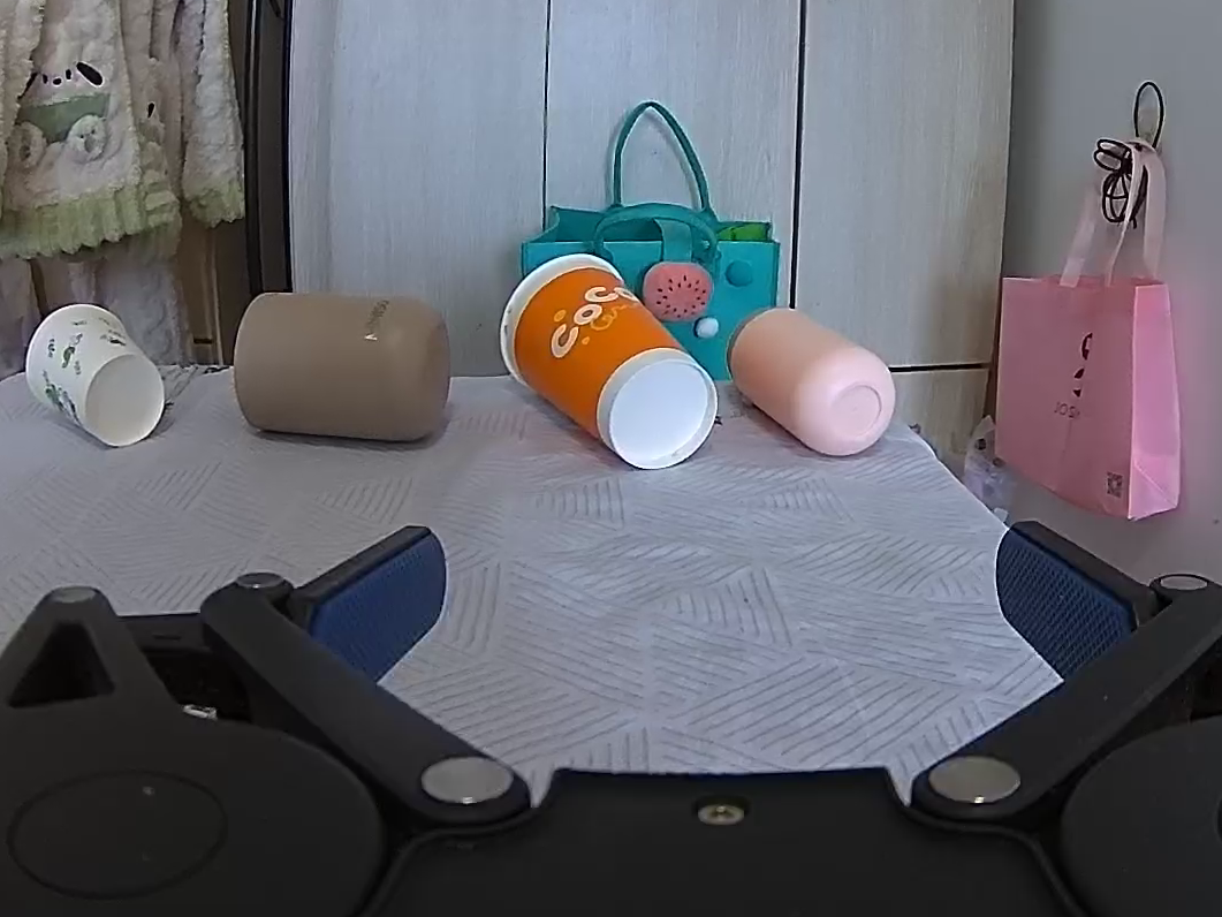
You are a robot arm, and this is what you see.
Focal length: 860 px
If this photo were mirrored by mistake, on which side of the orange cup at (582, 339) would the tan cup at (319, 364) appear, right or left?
right
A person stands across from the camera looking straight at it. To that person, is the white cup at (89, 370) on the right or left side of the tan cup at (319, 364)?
right
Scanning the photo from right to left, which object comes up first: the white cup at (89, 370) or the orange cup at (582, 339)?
the orange cup
